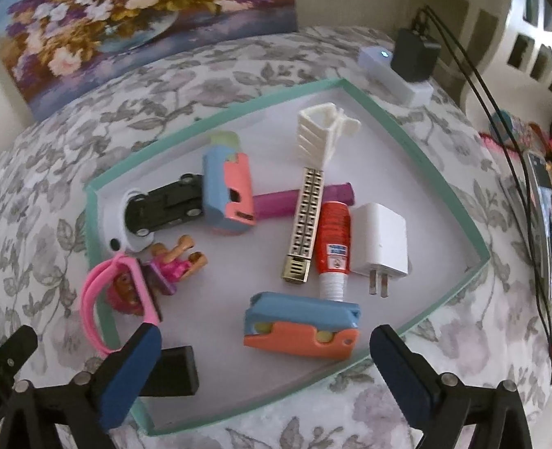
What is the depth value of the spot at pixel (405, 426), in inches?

About 4.8 in.

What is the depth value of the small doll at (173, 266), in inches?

About 5.8 in.

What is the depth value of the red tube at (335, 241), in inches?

About 6.5 in.

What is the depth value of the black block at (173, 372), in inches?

About 4.6 in.

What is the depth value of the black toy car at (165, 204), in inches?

About 7.1 in.

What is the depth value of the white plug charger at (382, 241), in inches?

About 5.8 in.

